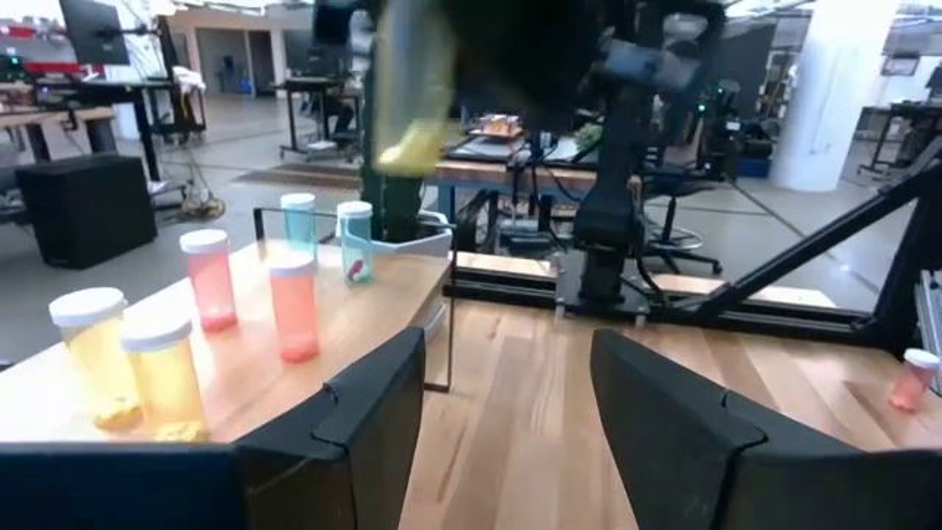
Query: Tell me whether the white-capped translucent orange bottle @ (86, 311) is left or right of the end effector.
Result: Pretty sure it's left.
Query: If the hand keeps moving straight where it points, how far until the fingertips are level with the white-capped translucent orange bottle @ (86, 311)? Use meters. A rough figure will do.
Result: Something like 0.09 m.
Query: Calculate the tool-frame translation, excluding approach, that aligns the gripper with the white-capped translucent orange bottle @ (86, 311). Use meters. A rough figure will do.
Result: It's 0.18 m left and 0.03 m down in the gripper's frame.
